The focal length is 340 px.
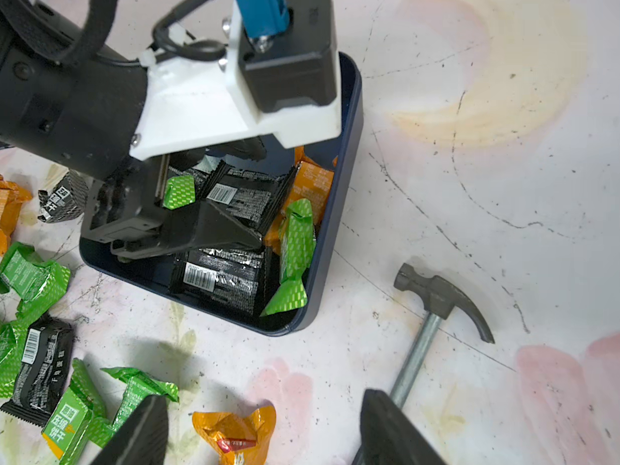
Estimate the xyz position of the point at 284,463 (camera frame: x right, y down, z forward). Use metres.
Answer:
(-0.020, 0.152, 0.245)

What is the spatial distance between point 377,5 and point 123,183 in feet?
0.88

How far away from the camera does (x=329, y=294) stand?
26.3cm

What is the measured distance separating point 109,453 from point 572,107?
1.057 ft

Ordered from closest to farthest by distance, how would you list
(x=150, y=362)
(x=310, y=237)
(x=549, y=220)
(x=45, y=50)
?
(x=45, y=50) → (x=310, y=237) → (x=549, y=220) → (x=150, y=362)

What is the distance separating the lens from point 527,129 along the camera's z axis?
0.27 m

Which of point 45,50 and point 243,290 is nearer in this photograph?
point 45,50

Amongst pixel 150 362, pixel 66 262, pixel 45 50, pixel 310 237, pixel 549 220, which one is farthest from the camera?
pixel 66 262

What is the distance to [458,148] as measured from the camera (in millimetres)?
270

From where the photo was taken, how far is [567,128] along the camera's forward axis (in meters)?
0.26

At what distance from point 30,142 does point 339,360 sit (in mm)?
223

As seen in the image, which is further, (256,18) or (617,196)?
(617,196)

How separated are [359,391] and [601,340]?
147 mm

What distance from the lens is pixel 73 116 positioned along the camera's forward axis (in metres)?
0.13

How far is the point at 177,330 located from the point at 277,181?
0.15m

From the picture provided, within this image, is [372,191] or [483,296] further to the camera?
[372,191]

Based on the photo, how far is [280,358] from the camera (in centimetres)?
25.9

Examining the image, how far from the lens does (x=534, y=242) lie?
0.821ft

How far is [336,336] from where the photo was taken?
0.841ft

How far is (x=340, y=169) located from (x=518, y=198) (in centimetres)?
12.8

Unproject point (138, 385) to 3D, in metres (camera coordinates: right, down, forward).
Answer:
(-0.136, 0.112, 0.253)

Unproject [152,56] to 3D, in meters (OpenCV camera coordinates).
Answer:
(-0.075, -0.078, 0.148)

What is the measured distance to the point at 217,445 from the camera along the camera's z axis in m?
0.23
